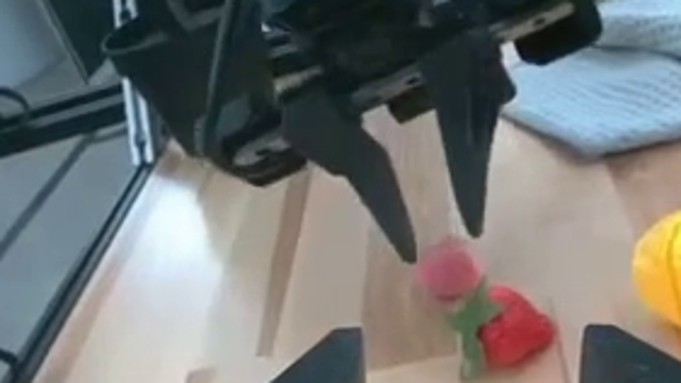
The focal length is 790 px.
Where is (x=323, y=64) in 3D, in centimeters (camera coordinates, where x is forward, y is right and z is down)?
(34.8, -0.7, -5.5)

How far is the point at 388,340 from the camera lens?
0.355 meters

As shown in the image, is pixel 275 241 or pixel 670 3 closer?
pixel 275 241

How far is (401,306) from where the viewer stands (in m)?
0.373

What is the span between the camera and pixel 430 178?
47.0 centimetres

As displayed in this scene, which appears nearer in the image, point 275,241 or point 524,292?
point 524,292

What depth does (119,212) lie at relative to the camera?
57.6 centimetres

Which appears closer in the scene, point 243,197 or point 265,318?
point 265,318

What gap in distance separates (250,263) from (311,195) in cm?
6.8

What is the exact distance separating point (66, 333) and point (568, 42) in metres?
0.316

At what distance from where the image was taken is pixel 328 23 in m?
0.335

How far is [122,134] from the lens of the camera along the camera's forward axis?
755mm

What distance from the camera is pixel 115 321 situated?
451mm

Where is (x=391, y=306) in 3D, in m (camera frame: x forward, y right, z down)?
(0.376, 0.025, 0.055)

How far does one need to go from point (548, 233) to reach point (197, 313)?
191mm

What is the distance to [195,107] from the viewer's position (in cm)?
58.1

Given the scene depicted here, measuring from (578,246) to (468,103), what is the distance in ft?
0.317
